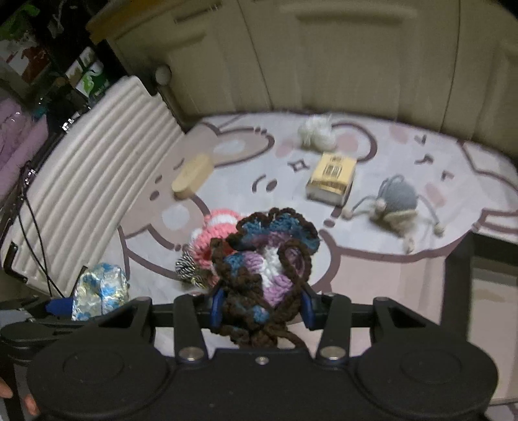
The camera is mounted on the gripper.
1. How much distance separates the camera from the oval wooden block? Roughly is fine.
39 cm
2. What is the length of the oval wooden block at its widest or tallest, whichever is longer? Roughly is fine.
10 cm
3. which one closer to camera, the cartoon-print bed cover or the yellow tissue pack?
The cartoon-print bed cover
